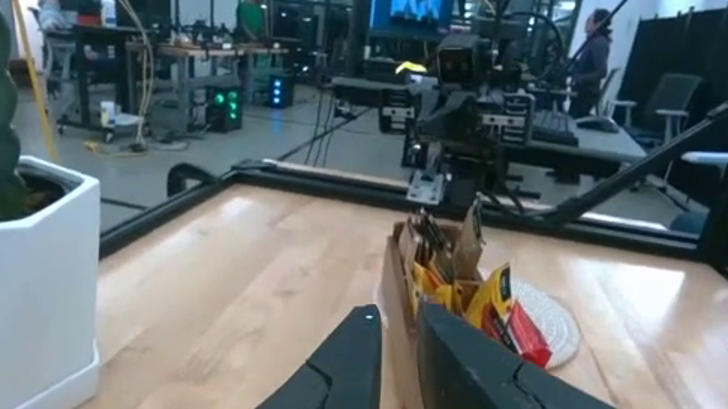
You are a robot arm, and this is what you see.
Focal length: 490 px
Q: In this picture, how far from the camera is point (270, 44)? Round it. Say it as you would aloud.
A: one hundred seventy-one inches
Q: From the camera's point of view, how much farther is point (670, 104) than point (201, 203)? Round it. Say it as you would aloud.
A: one hundred sixteen inches
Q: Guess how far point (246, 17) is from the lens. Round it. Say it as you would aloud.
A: one hundred sixty-eight inches
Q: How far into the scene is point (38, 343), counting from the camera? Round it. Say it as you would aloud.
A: ten inches
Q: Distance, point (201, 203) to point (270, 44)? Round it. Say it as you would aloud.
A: one hundred fifty-seven inches
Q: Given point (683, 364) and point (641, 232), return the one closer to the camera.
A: point (683, 364)
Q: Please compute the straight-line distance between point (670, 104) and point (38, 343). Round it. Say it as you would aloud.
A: one hundred sixty-six inches
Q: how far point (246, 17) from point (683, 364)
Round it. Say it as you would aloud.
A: one hundred seventy-five inches
